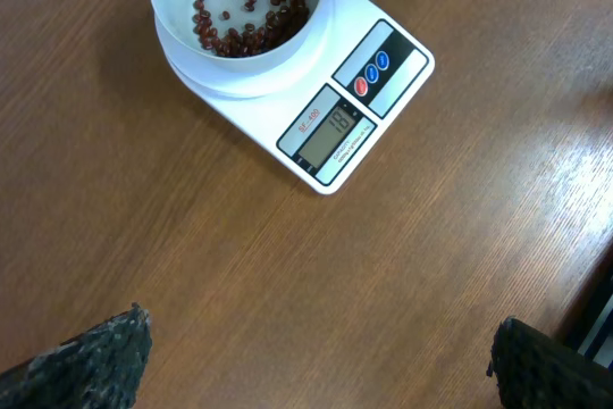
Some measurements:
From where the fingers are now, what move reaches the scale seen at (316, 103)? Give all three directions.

Left: 0.9cm / up: 1.4cm / forward: 23.7cm.

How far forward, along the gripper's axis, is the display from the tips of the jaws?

Approx. 22.6cm.

